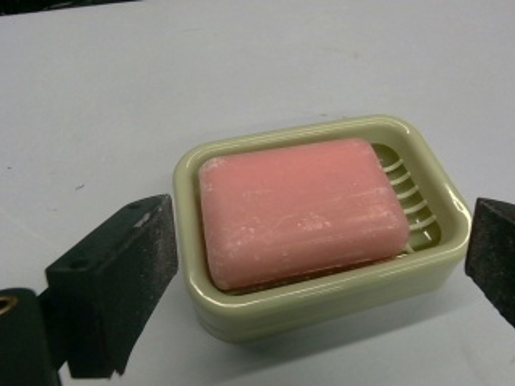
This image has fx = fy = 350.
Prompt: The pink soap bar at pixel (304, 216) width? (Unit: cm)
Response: 5.3 centimeters.

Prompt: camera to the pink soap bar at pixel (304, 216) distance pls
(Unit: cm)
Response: 12.8 centimeters.

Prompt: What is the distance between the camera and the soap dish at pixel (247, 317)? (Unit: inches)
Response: 4.9 inches.

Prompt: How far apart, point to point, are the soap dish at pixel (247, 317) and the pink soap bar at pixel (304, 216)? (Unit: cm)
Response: 4.2 centimeters.

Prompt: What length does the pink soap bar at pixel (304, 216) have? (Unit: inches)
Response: 2.9 inches.

